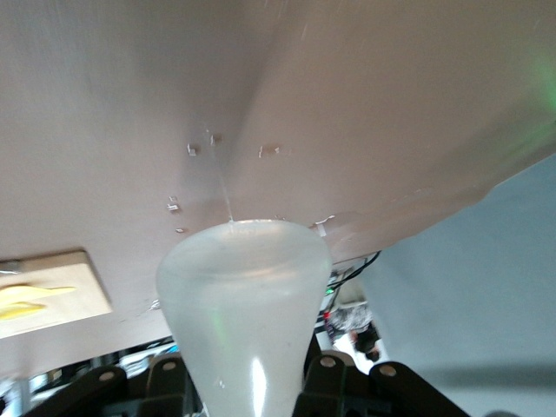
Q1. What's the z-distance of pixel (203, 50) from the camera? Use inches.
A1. 7.6 inches

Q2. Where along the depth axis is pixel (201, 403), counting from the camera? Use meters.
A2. 0.131 meters

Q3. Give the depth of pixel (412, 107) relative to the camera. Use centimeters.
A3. 32.1 centimeters

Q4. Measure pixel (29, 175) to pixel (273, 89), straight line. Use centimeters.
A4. 18.9 centimeters

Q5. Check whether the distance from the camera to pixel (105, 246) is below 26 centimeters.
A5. no

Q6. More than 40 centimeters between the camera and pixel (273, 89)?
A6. no

